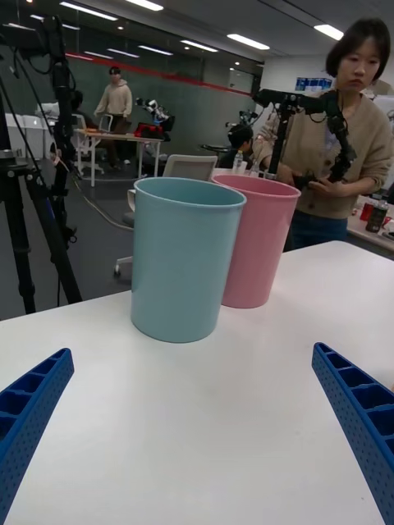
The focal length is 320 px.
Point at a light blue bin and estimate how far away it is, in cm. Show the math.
Position in the image: (184, 259)
Edge pixels: (133, 258), (230, 261)
Apparent size = √((230 - 133)² + (261 - 258)²) = 97 px
Real size ≈ 13.3 cm
Depth = focal length · real size / apparent size = 320 · 13.3 / 97 = 43.9 cm
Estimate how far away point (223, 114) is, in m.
5.700
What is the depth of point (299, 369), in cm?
45.3
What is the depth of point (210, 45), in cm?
519.9
